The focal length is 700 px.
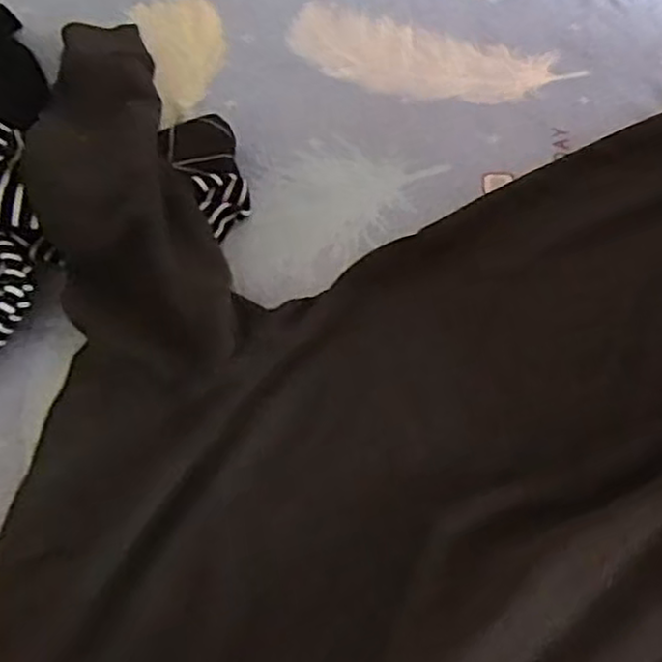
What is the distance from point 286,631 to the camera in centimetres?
50.6

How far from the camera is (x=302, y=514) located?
52.6 centimetres

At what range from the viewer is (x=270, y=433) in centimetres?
54.8

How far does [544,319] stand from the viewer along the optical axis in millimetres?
530

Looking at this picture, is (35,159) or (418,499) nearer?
(418,499)

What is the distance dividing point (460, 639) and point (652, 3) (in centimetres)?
59.1

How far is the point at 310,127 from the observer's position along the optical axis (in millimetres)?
683

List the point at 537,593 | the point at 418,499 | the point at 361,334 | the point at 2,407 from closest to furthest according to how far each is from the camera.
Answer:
the point at 537,593 → the point at 418,499 → the point at 361,334 → the point at 2,407

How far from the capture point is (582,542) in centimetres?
45.1

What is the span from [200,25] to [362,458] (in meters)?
0.527

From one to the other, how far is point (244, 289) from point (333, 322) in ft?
0.319

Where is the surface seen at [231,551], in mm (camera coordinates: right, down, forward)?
(-56, 139, 533)

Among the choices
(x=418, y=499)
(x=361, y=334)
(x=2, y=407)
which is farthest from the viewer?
(x=2, y=407)

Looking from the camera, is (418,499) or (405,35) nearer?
(418,499)

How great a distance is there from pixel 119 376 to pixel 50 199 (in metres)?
0.168

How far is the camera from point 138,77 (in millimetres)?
741

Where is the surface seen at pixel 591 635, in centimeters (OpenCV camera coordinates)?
(15.7, 17.7, 42.9)

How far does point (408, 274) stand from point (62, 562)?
0.295 metres

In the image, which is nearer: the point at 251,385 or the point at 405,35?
the point at 251,385

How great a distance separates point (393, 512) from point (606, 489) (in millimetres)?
142

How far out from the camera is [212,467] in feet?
1.814

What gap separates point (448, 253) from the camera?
0.566m

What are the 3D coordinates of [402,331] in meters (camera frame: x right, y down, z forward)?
(0.058, -0.002, 0.552)
